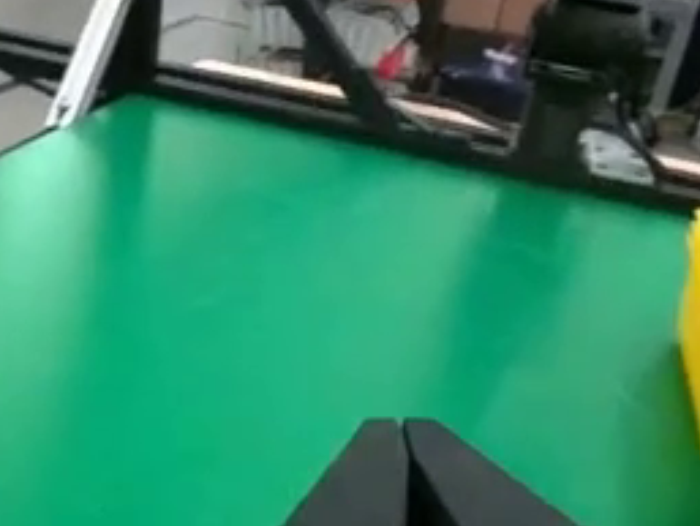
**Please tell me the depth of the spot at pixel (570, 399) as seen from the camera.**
415 mm

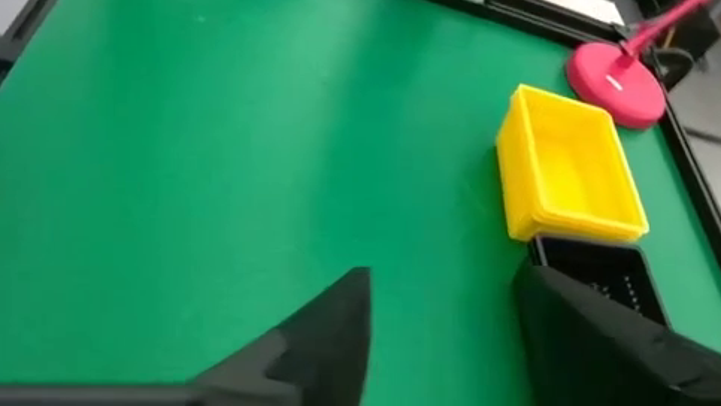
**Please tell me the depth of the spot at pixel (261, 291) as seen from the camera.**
351 mm

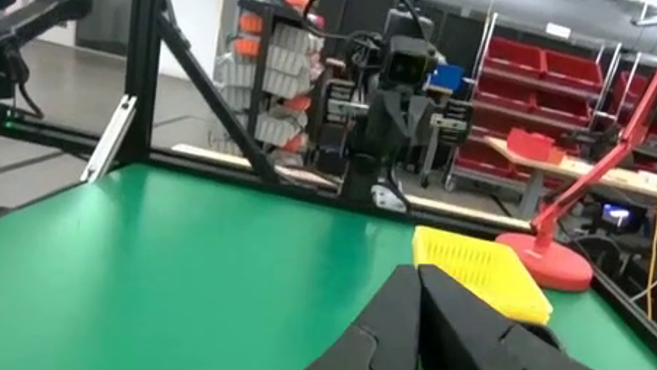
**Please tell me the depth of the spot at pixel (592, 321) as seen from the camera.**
521 mm

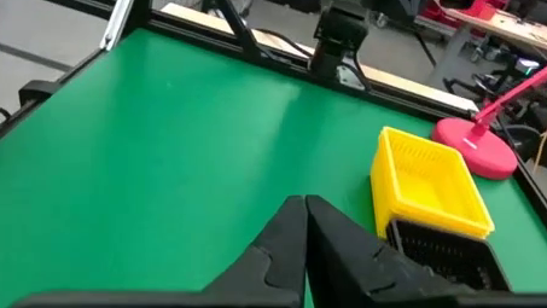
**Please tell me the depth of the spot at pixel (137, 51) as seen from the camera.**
626 mm

